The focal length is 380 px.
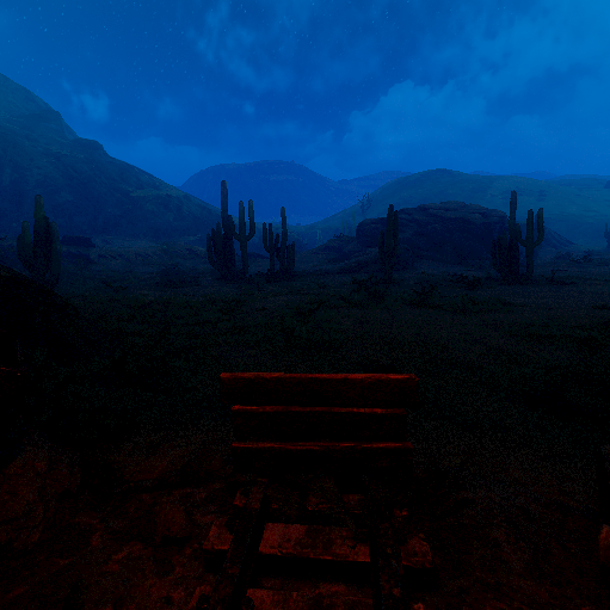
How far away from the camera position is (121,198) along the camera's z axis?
4867 cm

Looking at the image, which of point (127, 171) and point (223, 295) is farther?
point (127, 171)

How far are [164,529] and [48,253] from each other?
1835 cm

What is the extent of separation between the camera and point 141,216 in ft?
156

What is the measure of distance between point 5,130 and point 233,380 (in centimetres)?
6555

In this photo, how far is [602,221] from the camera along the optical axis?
202 ft

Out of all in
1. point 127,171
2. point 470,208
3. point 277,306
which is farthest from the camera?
point 127,171

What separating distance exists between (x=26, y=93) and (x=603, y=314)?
98.1m

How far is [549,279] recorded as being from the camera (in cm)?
1607

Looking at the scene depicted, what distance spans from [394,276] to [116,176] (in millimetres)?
49383

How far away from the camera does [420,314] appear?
1059cm

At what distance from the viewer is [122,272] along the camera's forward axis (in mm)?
26213

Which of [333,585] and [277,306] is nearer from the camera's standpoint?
[333,585]

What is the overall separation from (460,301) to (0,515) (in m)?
10.5

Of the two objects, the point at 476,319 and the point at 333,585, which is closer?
the point at 333,585

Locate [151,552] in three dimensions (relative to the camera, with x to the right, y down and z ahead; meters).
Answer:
(-0.89, 1.42, 2.27)

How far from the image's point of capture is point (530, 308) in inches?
428

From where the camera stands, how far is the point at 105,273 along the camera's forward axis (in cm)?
2522

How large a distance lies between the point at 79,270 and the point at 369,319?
2258 cm

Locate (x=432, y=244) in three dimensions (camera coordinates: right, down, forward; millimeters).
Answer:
(9446, -4592, 28310)

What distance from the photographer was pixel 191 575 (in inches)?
83.1

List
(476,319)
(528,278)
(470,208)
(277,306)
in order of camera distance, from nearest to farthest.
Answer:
(476,319) → (277,306) → (528,278) → (470,208)

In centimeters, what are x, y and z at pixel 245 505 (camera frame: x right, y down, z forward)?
(-34, 113, 225)
